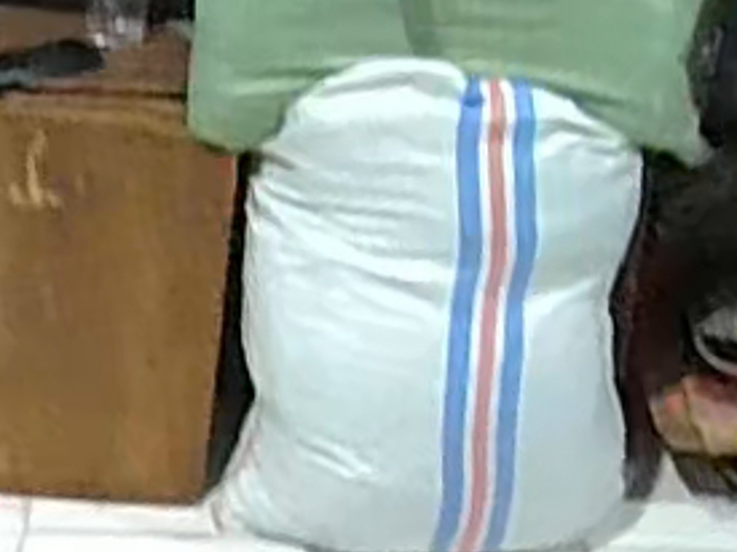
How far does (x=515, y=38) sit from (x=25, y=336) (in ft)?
2.63

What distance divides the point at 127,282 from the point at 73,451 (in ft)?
0.89

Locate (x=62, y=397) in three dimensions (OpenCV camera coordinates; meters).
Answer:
(-0.439, 0.175, 2.157)

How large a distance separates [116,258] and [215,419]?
274mm

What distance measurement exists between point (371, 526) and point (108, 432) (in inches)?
15.90

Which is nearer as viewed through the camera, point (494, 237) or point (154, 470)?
point (494, 237)

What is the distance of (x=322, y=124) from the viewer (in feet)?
6.43

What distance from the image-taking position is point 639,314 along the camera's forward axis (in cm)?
230.5

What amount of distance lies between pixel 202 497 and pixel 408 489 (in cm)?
32.8

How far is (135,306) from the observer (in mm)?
2117

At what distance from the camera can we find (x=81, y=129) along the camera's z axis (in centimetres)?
202.4

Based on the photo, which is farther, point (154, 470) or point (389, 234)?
point (154, 470)

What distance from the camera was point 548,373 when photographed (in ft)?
6.56

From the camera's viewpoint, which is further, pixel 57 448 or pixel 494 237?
pixel 57 448

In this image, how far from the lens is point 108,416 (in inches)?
85.22

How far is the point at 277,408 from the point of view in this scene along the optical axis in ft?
6.95

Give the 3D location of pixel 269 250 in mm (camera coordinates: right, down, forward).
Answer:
(-135, -35, 2050)

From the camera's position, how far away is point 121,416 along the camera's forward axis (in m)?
2.16

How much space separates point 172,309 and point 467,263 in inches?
17.57

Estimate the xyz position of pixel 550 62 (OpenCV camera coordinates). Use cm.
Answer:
(23.6, -27.6, 196.4)

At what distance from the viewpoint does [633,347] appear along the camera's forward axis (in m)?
2.32
